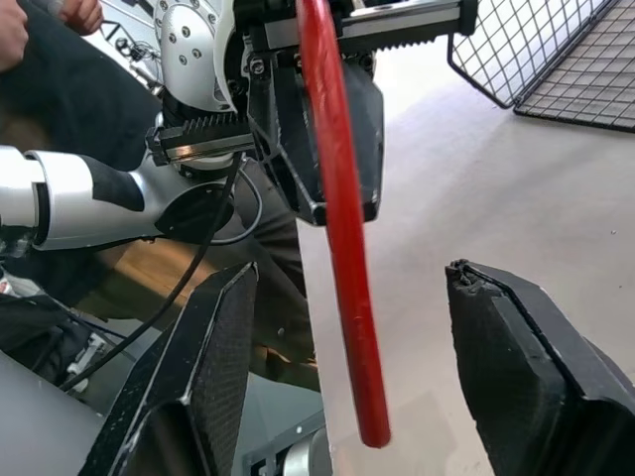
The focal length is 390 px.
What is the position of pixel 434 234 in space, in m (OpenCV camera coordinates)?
(0.082, -0.002, 0.264)

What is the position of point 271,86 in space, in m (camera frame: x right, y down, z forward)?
(-0.012, -0.043, 0.112)

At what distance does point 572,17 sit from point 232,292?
13.24 inches

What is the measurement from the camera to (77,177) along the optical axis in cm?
26.3

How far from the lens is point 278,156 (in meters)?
0.089

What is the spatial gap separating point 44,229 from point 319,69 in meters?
0.257

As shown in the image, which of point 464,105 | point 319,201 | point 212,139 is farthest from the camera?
point 464,105

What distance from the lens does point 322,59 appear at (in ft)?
0.206

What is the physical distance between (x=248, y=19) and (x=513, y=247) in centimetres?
18.3

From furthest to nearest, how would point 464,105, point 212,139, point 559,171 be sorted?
point 464,105, point 559,171, point 212,139

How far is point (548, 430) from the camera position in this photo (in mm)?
60

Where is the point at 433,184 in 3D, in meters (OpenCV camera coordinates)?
(0.091, -0.039, 0.295)

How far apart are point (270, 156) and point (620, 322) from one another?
168 mm

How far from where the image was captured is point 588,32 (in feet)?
0.922

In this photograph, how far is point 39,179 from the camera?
247 millimetres

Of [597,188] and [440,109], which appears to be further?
[440,109]

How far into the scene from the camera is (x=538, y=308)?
7.2 cm

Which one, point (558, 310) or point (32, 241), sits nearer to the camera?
point (558, 310)

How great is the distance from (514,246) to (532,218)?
20 mm

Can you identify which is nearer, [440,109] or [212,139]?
[212,139]

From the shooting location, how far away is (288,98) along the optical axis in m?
0.102

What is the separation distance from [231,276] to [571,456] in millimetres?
70

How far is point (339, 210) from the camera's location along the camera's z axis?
0.064 metres
